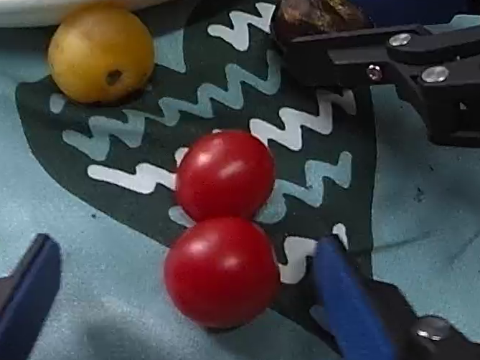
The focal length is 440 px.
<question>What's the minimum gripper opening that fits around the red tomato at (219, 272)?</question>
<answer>about 2.8 centimeters</answer>
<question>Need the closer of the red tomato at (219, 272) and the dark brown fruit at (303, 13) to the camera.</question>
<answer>the red tomato</answer>
